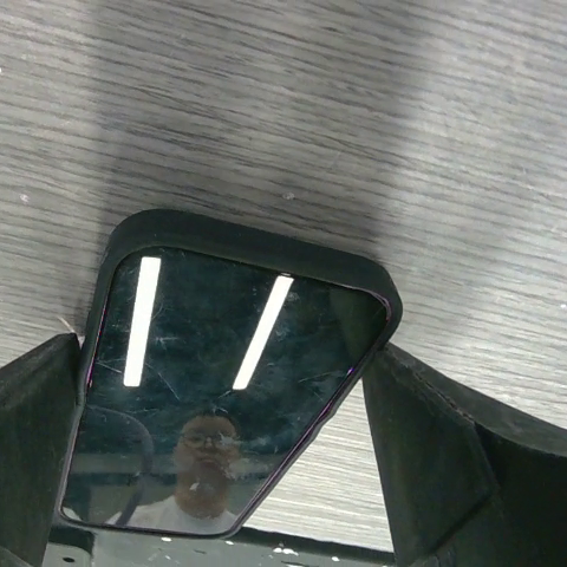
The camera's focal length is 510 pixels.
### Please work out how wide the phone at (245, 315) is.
0.070 m

